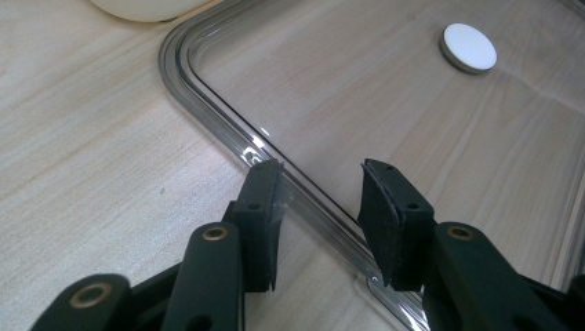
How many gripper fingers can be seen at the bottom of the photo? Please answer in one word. Two
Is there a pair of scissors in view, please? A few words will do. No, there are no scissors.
is the spot at (x=552, y=170) more distant from the lens than the spot at (x=4, y=159)
Reply YES or NO. YES
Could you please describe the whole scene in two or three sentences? A dark gripper reaches in from the bottom of the view over a pale wood-grain surface. A clear, see-through tray with rounded corners rests on the surface, and a small round object with a white top sits within its outline. Part of a cream-coloured object shows at the top left edge.
is the spot at (x=291, y=94) further away than 6 cm from cam
Reply YES or NO. YES
Need depth of the spot at (x=422, y=17) from the camera. Reply in plain English. It's about 18.8 cm away.
Please report the distance between the lens and the disc at (x=468, y=46). Reply in plain English. Maybe 17.6 cm.
